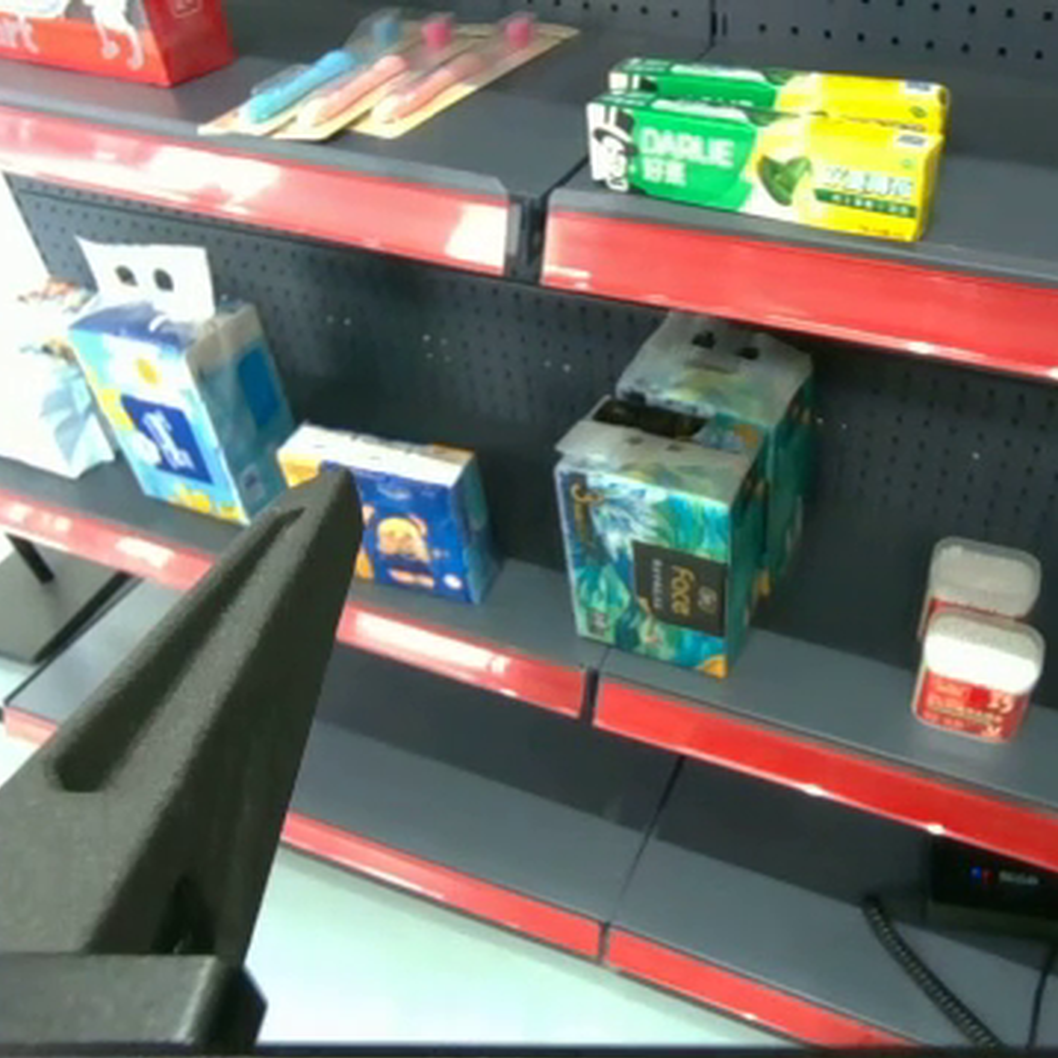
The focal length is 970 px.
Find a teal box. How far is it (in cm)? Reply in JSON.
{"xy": [181, 372], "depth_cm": 76.4}
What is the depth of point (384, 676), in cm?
117.2
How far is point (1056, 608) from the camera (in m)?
0.808
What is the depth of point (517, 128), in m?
0.570
